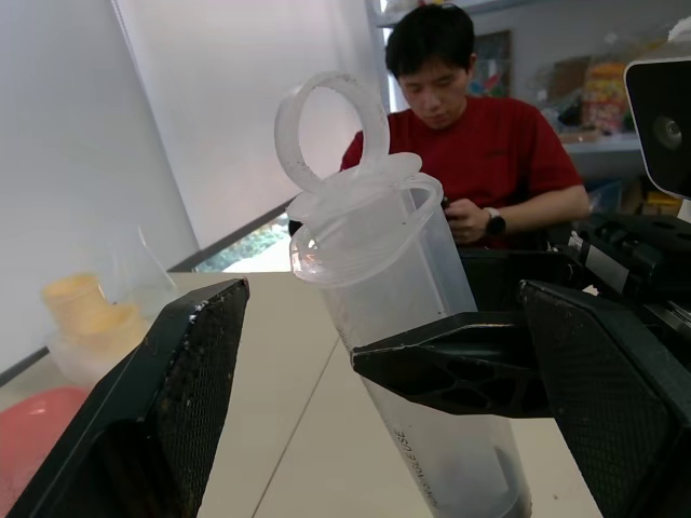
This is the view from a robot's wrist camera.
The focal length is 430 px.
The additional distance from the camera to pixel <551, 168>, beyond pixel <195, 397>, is 88.8 cm.
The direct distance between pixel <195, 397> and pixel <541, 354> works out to 7.0 cm.
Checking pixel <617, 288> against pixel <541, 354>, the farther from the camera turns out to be pixel <617, 288>.
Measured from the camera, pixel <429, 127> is 103.0 cm away.
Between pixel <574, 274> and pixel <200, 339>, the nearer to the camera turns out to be pixel <200, 339>.
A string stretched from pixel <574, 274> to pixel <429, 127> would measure 95.4 cm.
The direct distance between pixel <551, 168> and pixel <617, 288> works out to 94.5 cm.
